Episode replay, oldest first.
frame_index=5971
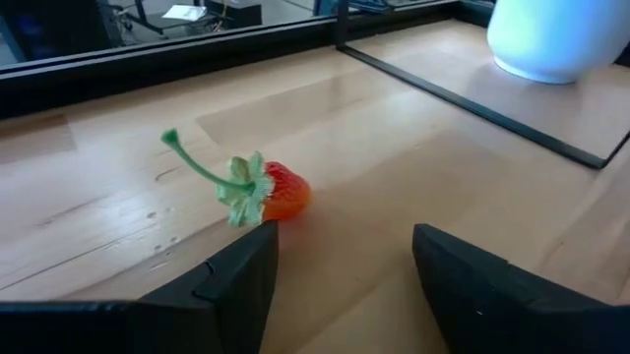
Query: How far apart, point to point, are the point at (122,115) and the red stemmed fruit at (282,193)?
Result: ~12.9 centimeters.
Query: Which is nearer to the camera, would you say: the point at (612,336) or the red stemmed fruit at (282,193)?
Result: The point at (612,336).
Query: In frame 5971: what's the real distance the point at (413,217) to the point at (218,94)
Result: ~15.0 centimeters.
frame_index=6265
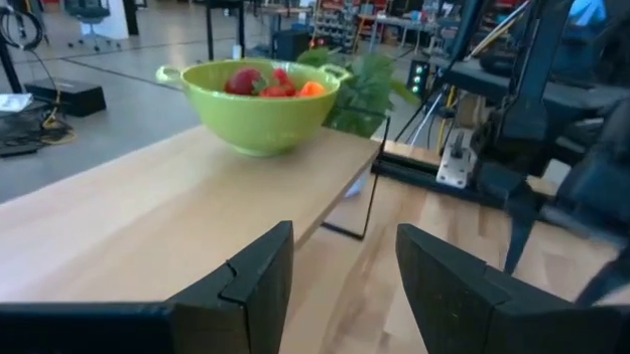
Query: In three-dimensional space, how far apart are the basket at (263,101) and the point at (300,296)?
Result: ~22.0 centimeters.
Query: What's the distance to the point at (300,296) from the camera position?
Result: ~36.1 centimeters.
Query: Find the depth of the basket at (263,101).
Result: ~25.5 centimeters.
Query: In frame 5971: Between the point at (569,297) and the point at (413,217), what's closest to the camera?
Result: The point at (569,297).
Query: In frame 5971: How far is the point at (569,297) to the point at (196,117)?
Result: ~18.4 centimeters.
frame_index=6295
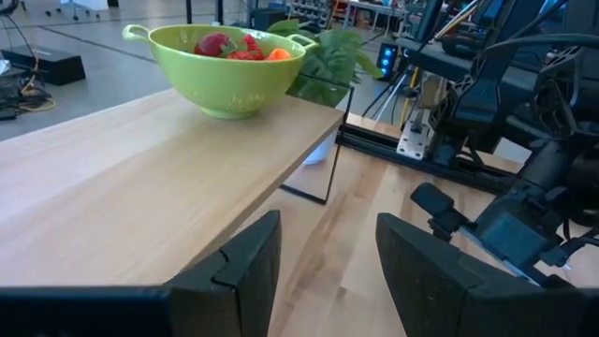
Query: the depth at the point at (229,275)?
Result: ~6.2 centimeters.
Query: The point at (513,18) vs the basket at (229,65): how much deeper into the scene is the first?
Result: ~17.5 centimeters.
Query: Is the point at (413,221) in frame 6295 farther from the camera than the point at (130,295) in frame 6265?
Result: Yes.
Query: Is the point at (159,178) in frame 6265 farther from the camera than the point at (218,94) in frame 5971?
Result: Yes.
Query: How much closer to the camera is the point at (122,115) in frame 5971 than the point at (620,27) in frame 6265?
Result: 10.1 centimeters.
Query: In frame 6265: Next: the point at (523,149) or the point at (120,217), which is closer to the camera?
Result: The point at (120,217).
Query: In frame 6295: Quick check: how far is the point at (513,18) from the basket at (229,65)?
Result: ~41.4 centimeters.
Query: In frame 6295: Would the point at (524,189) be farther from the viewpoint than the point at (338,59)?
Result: No.
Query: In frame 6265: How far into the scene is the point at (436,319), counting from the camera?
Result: ~7.8 centimeters.
